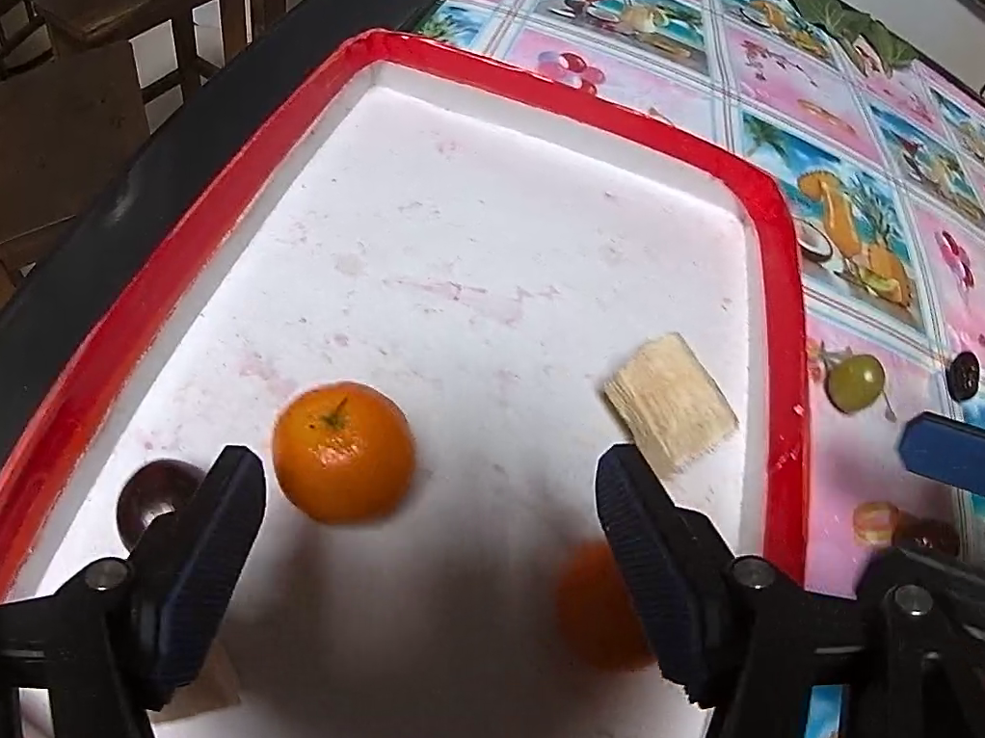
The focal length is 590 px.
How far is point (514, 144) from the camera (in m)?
0.26
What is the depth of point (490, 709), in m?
0.13
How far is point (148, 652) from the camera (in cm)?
6.2
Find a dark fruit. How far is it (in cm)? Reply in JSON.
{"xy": [161, 483], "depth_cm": 13.1}
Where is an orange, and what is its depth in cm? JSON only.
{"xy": [343, 452], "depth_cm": 13.5}
